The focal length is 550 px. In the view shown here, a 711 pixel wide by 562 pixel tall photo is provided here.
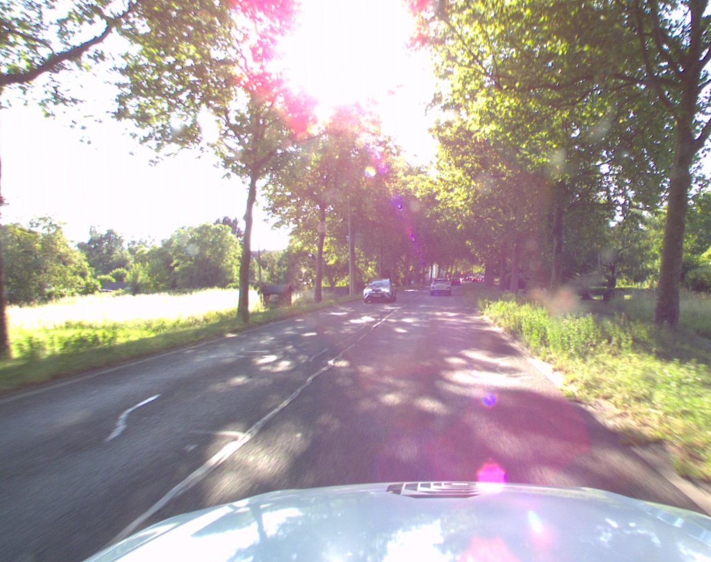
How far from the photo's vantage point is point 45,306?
6510 cm

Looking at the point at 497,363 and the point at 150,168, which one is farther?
the point at 150,168

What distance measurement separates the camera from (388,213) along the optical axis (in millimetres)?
45324

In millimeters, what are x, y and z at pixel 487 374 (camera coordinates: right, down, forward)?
(2176, 1487, 8706)

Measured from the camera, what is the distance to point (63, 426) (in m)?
6.28

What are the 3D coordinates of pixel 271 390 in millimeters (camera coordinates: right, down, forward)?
(-1090, 1484, 7774)

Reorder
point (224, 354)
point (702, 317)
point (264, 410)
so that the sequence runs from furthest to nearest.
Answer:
point (702, 317) > point (224, 354) > point (264, 410)

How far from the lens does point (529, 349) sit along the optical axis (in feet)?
35.6

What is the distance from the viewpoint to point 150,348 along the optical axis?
39.4 ft

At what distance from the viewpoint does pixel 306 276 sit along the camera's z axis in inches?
3152

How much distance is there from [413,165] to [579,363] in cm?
7216

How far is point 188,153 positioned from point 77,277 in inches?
2249

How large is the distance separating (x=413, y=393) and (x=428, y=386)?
495mm

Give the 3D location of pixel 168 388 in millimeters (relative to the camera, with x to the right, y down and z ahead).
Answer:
(-2522, 1473, 8066)

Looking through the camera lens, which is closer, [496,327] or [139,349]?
[139,349]

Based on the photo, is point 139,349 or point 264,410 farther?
point 139,349

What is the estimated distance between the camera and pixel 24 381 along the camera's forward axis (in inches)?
332

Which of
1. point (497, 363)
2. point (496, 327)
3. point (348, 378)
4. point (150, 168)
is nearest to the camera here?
point (348, 378)

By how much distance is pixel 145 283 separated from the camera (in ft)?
268

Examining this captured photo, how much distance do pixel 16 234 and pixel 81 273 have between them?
26.0 feet

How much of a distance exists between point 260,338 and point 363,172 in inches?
787

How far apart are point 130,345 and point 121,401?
5.66 metres

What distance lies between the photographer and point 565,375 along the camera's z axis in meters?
7.85
